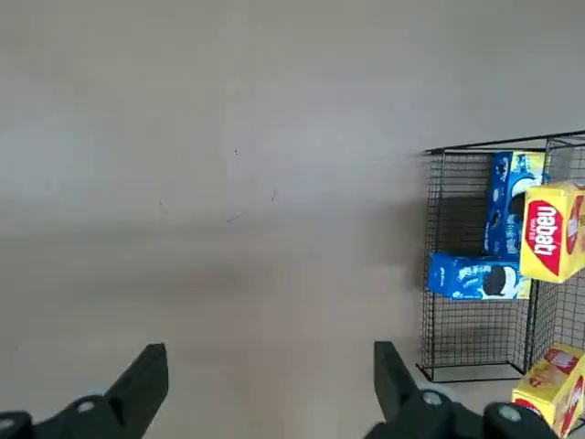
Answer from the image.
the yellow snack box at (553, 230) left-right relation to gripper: right
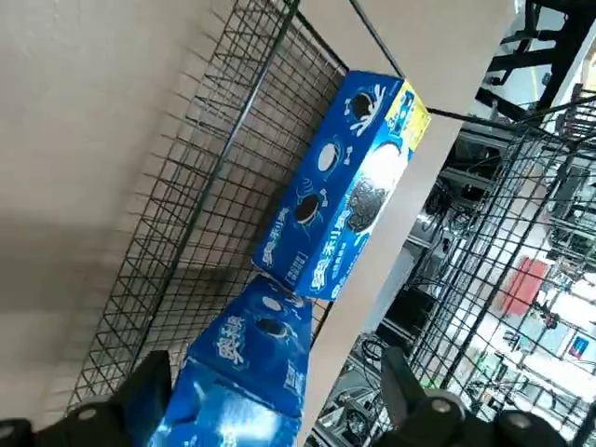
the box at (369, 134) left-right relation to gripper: right
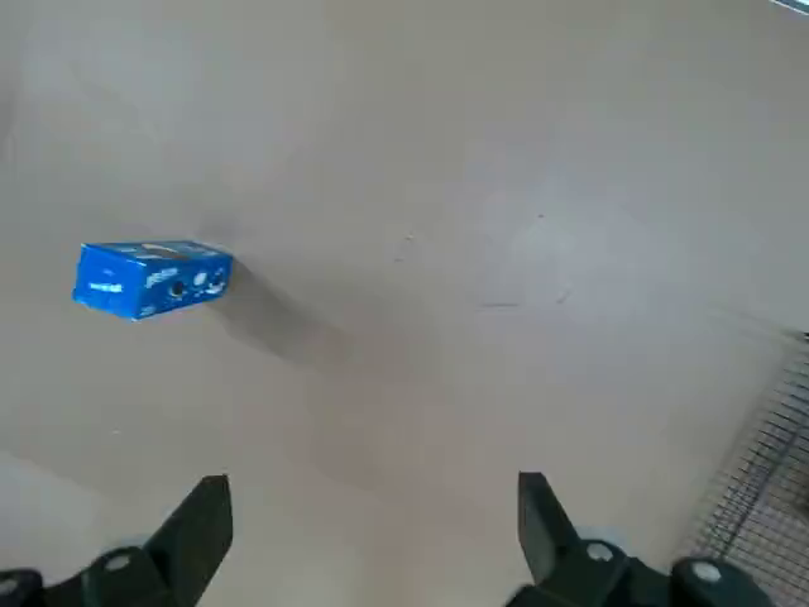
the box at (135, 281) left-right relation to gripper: left
